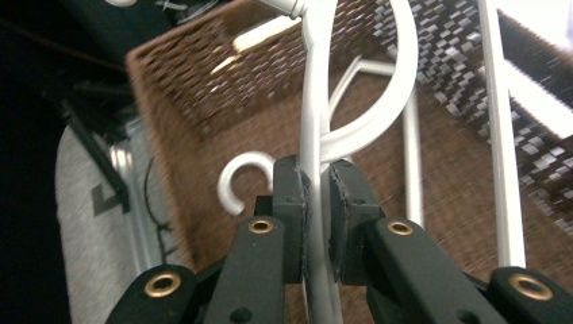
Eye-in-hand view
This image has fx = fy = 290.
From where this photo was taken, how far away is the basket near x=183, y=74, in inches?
11.3

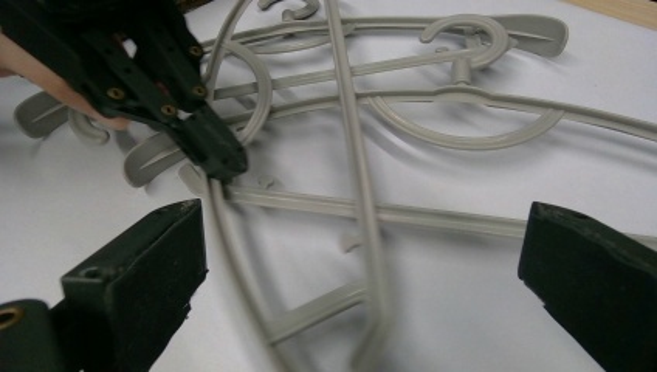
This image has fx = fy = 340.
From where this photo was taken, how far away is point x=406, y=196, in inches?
8.3

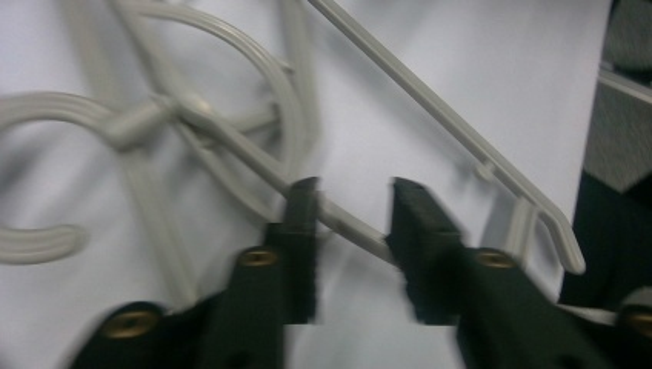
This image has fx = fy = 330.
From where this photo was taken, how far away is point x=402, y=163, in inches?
7.1

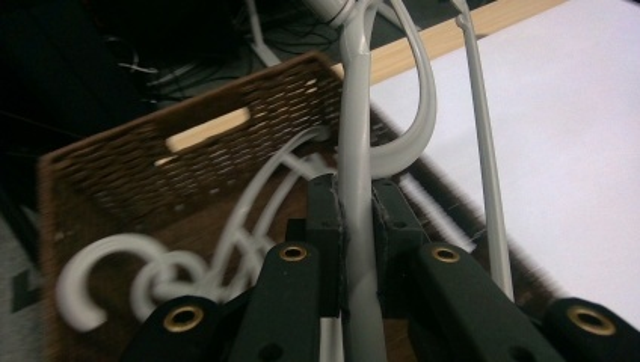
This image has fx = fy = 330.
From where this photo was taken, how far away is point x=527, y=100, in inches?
17.4

